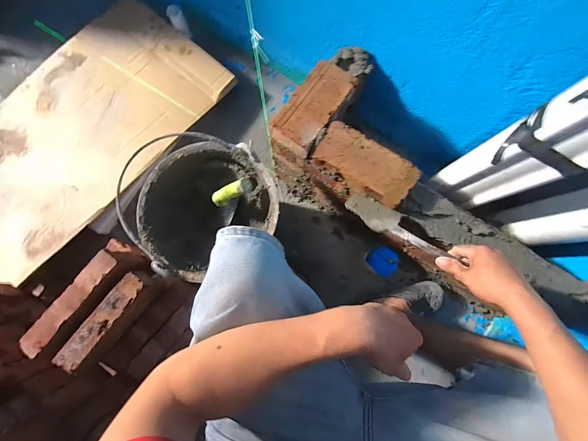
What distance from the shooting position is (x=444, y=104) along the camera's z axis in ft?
2.151

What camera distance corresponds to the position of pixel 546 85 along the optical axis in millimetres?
482

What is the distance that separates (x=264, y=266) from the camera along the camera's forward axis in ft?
1.124

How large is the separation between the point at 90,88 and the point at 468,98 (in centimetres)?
107.4

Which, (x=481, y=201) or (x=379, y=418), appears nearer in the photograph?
(x=379, y=418)

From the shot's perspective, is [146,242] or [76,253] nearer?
[146,242]

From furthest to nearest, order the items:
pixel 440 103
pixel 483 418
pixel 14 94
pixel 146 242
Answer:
pixel 14 94
pixel 440 103
pixel 146 242
pixel 483 418

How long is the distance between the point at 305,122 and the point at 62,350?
645 mm

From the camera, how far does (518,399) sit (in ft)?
1.244

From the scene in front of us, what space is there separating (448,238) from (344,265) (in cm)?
31.7

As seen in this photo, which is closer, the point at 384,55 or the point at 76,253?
the point at 384,55

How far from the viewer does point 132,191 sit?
2.482 feet

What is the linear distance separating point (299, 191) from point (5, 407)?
755mm

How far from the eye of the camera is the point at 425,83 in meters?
0.633

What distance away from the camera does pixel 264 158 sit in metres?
0.866

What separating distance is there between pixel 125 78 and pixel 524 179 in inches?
43.44

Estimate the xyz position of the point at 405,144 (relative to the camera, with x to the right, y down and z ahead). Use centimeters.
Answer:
(35.8, -24.4, 84.0)

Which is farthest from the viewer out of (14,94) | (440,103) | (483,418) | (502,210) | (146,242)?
(14,94)

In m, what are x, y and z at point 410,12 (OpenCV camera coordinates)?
(0.228, -0.409, 0.514)

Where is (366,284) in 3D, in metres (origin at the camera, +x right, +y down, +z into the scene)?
(0.222, 0.196, 0.803)

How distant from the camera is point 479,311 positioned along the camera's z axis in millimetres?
781

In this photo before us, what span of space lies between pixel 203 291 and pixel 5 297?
2.042 ft

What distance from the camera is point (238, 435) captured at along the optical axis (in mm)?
363
